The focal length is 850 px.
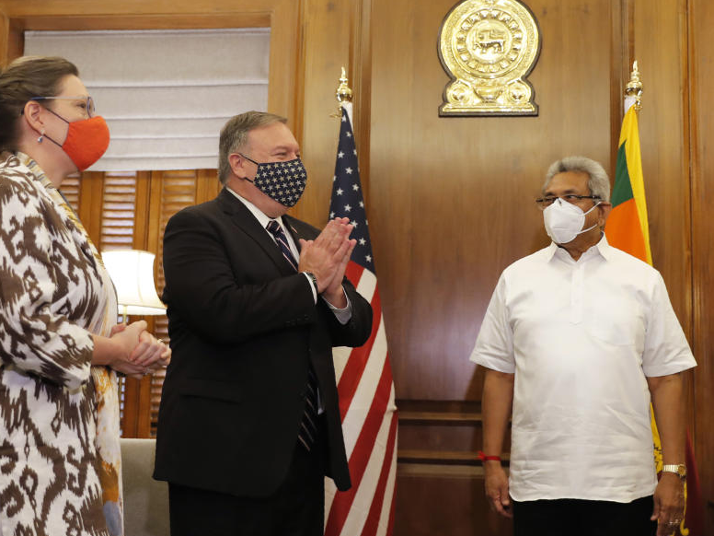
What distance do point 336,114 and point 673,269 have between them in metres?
1.51

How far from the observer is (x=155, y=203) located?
475 centimetres

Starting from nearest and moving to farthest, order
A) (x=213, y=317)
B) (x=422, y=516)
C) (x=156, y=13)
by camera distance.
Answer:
(x=213, y=317), (x=422, y=516), (x=156, y=13)

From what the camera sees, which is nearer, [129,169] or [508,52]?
[508,52]

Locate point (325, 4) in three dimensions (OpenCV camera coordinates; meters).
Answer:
(-0.14, -1.14, 3.68)

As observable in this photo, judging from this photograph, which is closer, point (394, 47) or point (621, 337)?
point (621, 337)

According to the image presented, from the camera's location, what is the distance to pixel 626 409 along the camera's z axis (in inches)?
91.5

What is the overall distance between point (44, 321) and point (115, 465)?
35cm

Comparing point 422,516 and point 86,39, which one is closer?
point 422,516

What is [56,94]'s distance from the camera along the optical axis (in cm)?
178

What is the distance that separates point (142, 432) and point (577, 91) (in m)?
2.86

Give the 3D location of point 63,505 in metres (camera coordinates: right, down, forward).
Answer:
(-0.53, 0.42, 1.54)

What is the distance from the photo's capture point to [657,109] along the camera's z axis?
3.48 metres

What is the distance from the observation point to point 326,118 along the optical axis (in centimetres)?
362

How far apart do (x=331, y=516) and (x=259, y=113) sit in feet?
4.65

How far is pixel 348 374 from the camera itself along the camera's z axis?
303 cm

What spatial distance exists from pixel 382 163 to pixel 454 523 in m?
1.49

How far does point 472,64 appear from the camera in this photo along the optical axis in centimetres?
358

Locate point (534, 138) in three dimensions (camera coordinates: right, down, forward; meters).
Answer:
(0.73, -0.54, 3.52)

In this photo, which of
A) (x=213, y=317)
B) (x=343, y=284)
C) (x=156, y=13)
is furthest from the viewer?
(x=156, y=13)

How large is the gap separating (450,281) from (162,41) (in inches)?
86.7

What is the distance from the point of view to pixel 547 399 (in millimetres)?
2352

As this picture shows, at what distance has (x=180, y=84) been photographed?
4.62m
